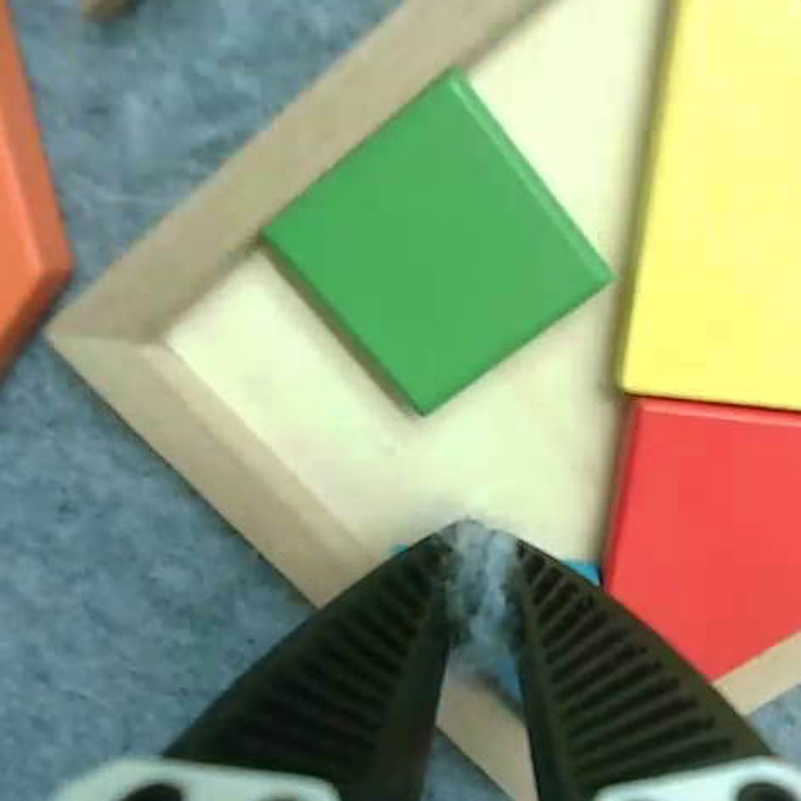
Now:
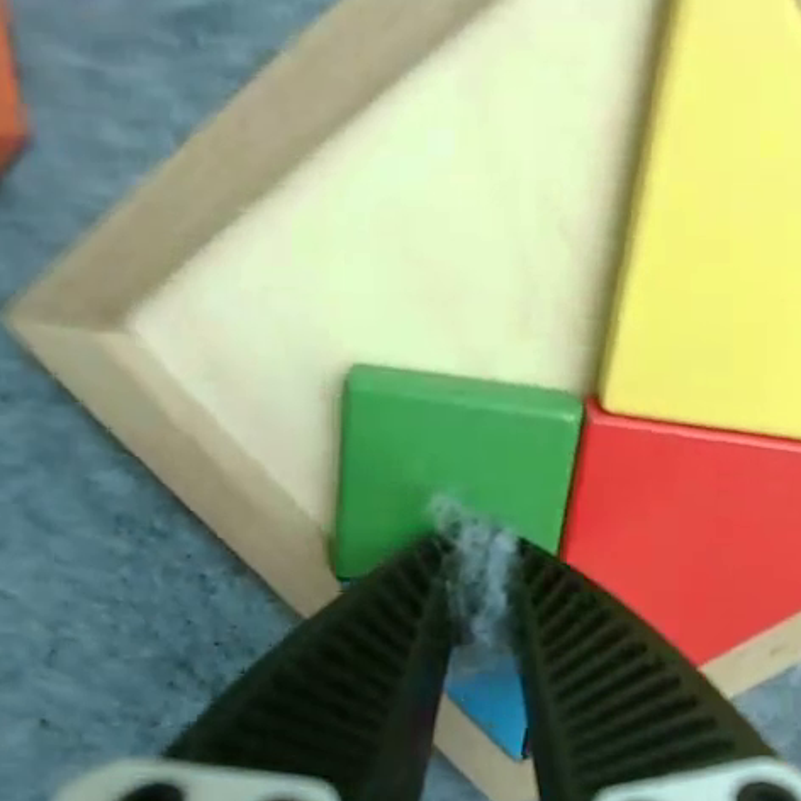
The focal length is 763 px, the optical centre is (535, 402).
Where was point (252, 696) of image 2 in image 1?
on the gripper
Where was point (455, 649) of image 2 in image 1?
on the gripper
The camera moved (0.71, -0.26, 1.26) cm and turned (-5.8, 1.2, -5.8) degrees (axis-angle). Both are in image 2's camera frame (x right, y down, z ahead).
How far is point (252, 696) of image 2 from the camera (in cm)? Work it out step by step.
Match in image 1: it moves with the camera, so can't triangulate
Estimated depth: about 8.6 cm
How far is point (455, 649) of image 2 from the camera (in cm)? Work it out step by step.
Match in image 1: it moves with the camera, so can't triangulate
Estimated depth: about 11.4 cm
